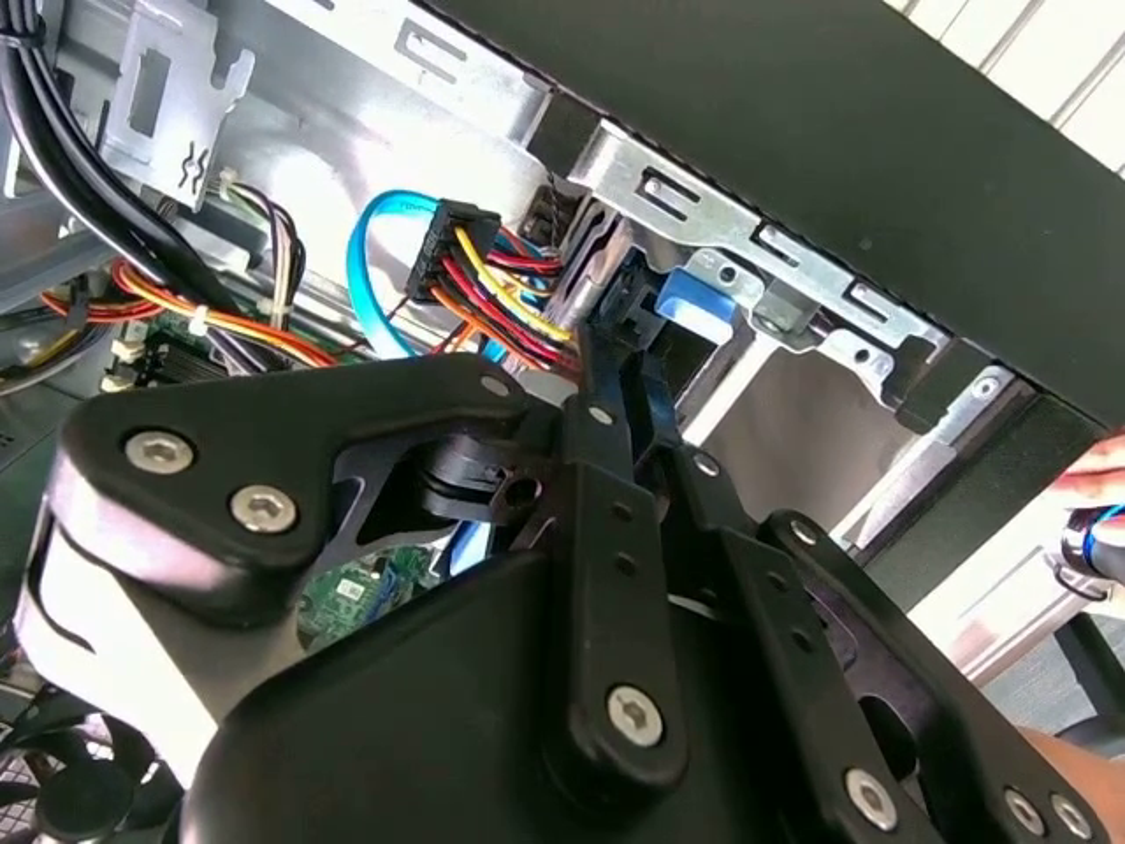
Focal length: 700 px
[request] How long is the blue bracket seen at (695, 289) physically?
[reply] 1.7 cm
